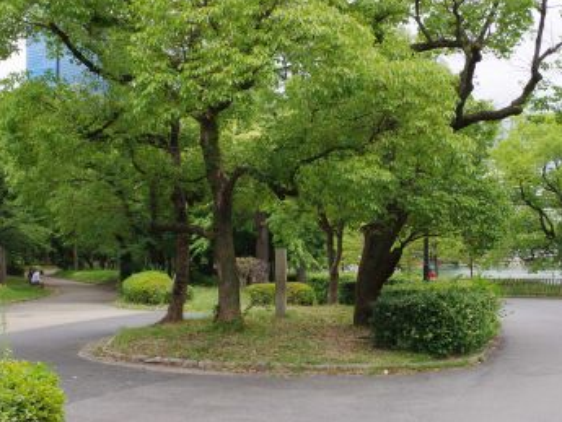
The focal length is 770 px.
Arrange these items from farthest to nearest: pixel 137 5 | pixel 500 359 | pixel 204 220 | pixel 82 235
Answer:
pixel 204 220, pixel 82 235, pixel 500 359, pixel 137 5

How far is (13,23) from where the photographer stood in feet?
40.6

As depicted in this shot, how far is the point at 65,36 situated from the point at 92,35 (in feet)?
1.58

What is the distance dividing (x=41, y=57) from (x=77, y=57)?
2.58 meters

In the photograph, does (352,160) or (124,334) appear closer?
(352,160)

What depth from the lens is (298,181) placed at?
1263 centimetres

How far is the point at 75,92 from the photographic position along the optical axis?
13.1 meters

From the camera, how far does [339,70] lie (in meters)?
10.6

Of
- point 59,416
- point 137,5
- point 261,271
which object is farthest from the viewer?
point 261,271

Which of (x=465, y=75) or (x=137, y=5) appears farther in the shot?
(x=465, y=75)

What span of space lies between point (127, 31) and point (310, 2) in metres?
3.27

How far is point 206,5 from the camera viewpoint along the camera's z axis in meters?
10.6

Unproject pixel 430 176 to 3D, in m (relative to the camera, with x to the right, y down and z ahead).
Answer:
(2.68, -0.61, 13.86)

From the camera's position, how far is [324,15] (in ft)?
33.9

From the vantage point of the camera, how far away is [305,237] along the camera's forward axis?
112ft

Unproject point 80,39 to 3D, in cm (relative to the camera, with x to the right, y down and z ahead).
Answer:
(-346, -295, 1319)

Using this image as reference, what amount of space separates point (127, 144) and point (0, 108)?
2.26 meters

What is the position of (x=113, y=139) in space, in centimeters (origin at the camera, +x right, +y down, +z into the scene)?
(-292, -125, 1331)

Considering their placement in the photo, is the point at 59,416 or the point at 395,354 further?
the point at 395,354

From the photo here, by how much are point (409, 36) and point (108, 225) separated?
8.17m

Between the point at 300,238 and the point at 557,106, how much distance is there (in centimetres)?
1682

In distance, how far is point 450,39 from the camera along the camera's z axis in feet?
50.8

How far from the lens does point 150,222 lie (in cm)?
1519
